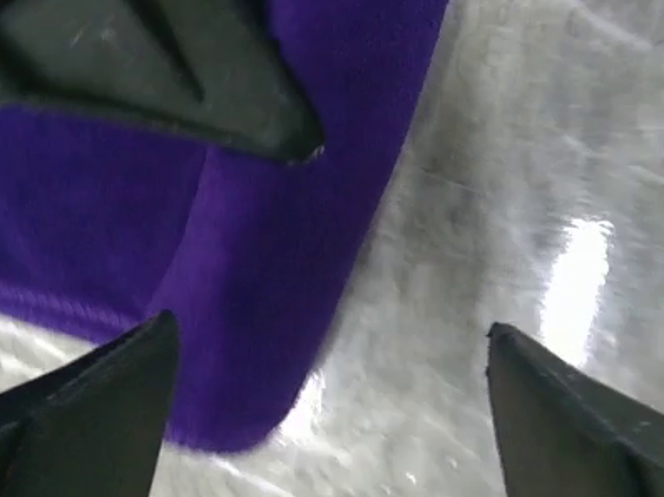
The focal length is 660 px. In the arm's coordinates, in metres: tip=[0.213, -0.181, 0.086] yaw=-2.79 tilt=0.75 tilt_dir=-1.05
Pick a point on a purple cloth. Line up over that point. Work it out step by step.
Purple cloth: pixel (71, 225)
Where the gripper would land: (378, 277)
Error right in the picture ≈ -0.112 m
Error up in the picture ≈ 0.017 m
Picture right, in the arm's axes = (cos(yaw), sin(yaw)) = (cos(-2.79), sin(-2.79)) = (-0.939, -0.344)
Picture up, in the arm's axes = (-sin(yaw), cos(yaw)) = (0.344, -0.939)
Move = error right · picture right + error up · picture up = -0.112 · (-0.939, -0.344) + 0.017 · (0.344, -0.939) = (0.111, 0.023) m
Goal = tip + move = (0.213, -0.181) + (0.111, 0.023) = (0.324, -0.158) m
Distance to move = √(0.111² + 0.023²) = 0.113 m
Lined up before the move (within 0.02 m)? 0.113 ≥ 0.02, so no
